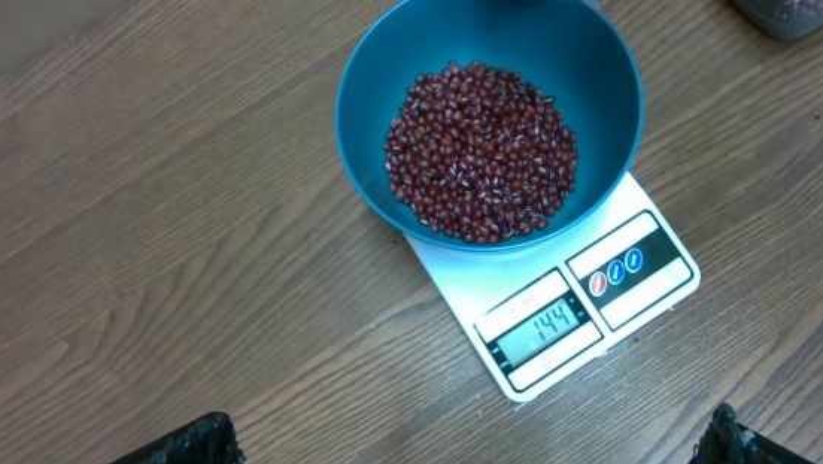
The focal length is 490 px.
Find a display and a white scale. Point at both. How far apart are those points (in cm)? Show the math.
Display: pixel (535, 334), depth: about 31.5 cm
White scale: pixel (549, 300), depth: about 31.9 cm
Offset in the image plane: about 2.4 cm
Depth offset = 31.9 - 31.5 = 0.4 cm
Distance = sqrt(offset in the image plane^2 + depth offset^2) = sqrt(2.4^2 + 0.4^2) = 2.4 cm
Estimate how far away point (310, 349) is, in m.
0.341
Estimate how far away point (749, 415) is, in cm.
31.0
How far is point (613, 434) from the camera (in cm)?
31.3
